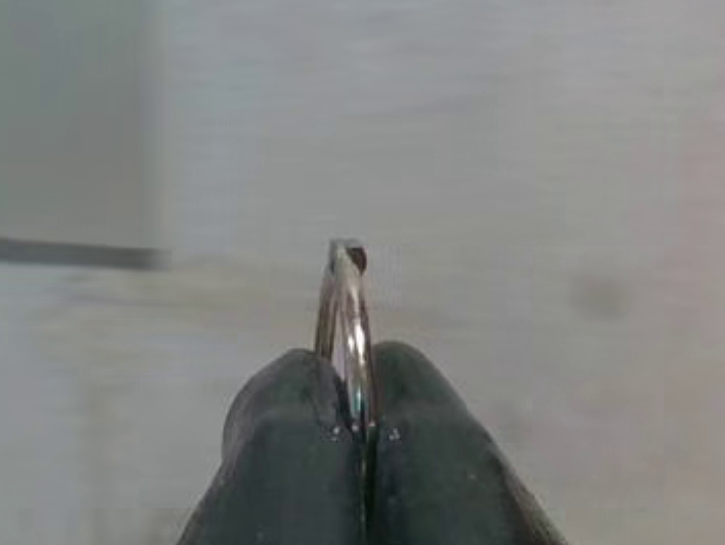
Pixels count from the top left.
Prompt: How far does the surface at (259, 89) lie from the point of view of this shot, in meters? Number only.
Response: 0.309

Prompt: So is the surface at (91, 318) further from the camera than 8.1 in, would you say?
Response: Yes

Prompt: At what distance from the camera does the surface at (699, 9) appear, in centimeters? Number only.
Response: 30.4

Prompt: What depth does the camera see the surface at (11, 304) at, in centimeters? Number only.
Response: 33.1

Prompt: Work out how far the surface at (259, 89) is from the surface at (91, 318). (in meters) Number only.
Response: 0.116

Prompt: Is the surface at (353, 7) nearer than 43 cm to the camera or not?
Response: Yes

